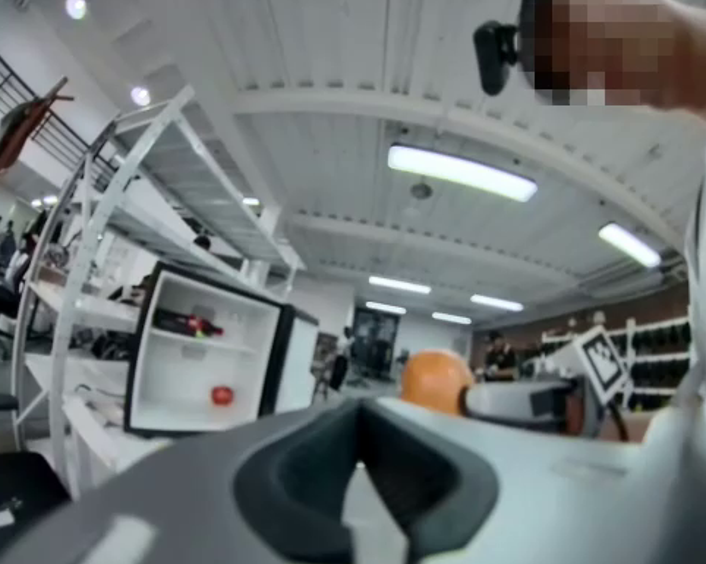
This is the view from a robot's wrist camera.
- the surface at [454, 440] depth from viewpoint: 0.058 m
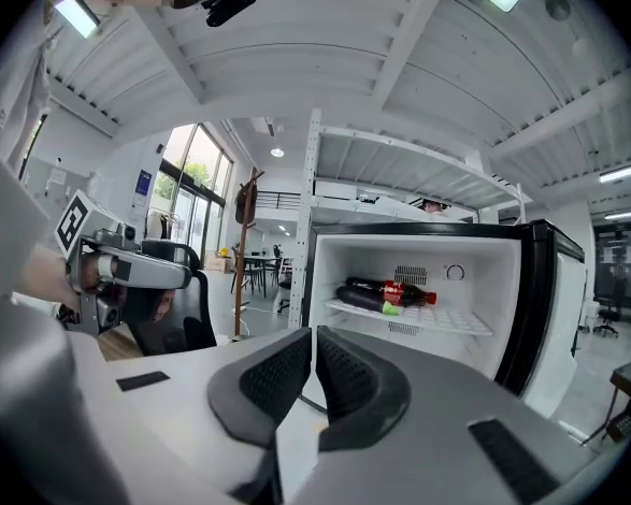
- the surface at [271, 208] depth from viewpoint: 6.369 m
